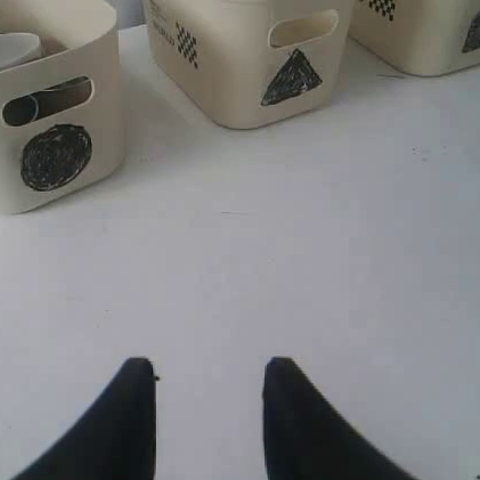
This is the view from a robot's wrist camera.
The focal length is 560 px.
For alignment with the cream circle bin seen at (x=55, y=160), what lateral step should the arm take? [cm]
left 12.8 centimeters
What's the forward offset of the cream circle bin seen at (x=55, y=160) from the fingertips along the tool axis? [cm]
38.1 centimeters
